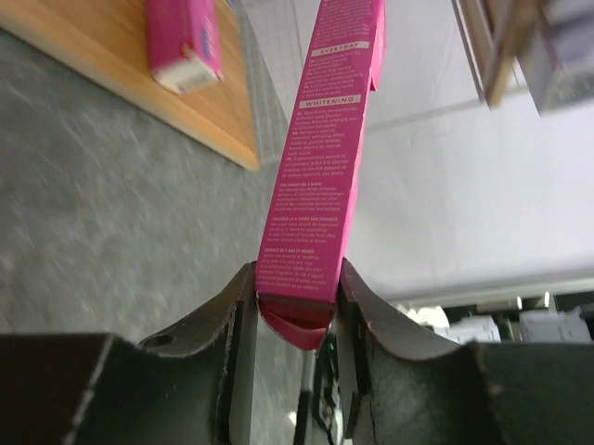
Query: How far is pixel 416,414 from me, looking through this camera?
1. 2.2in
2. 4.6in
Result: 1
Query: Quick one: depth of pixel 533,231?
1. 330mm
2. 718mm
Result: 2
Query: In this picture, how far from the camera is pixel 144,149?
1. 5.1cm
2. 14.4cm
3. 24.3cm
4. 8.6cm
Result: 3
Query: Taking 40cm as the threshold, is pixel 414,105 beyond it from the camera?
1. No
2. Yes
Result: 2
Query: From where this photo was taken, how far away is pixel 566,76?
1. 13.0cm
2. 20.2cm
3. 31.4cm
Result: 2
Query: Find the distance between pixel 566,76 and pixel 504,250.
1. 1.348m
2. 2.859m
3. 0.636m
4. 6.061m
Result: 3
